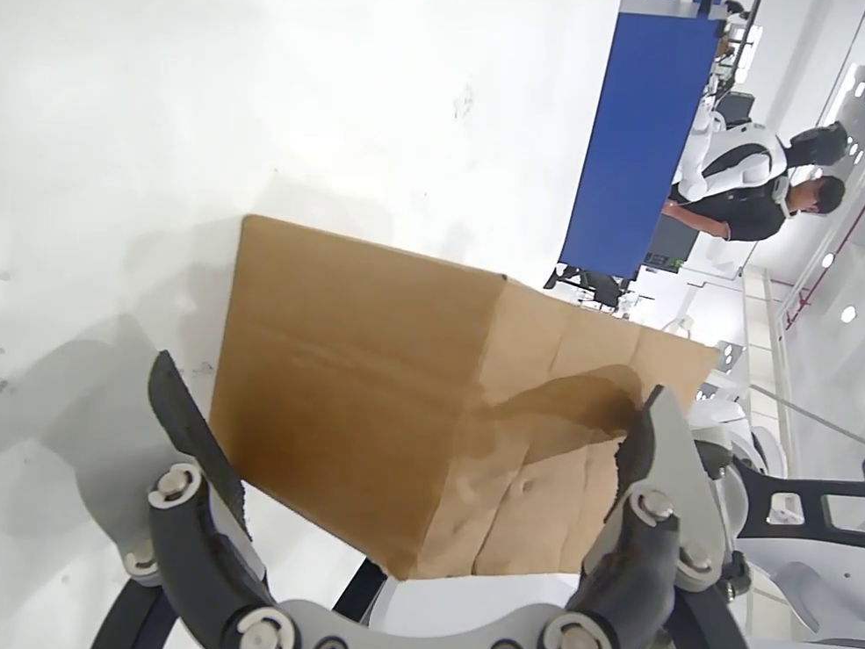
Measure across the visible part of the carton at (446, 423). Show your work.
Real span: about 7.9 cm
Endpoints: (408, 580), (484, 270)
Span in pixels = sqrt((484 - 408)^2 + (580 - 270)^2) = 319 px
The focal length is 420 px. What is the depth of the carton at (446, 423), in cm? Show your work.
Distance from the camera = focal length * real span / span in pixels = 420 * 7.9 / 319 = 10.4 cm
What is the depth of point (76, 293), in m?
0.088
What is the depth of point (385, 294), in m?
0.103
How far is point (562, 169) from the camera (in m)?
0.461
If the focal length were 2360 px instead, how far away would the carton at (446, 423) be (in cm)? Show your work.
Distance from the camera = focal length * real span / span in pixels = 2360 * 7.9 / 319 = 58.4 cm
